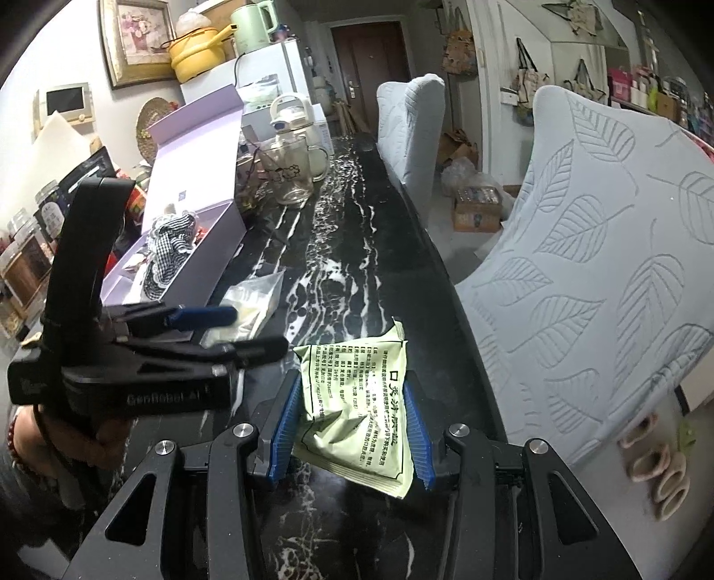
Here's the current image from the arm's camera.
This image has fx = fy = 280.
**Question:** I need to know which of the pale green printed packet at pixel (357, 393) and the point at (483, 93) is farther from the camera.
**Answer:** the point at (483, 93)

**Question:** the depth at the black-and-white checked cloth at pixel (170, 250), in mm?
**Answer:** 279 mm

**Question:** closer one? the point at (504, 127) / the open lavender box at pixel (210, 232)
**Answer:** the open lavender box at pixel (210, 232)

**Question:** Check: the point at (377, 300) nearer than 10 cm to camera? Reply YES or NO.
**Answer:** NO

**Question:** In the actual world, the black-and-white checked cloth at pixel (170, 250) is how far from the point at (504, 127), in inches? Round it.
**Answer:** 80 in

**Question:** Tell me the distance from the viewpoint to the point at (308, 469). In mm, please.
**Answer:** 150 mm

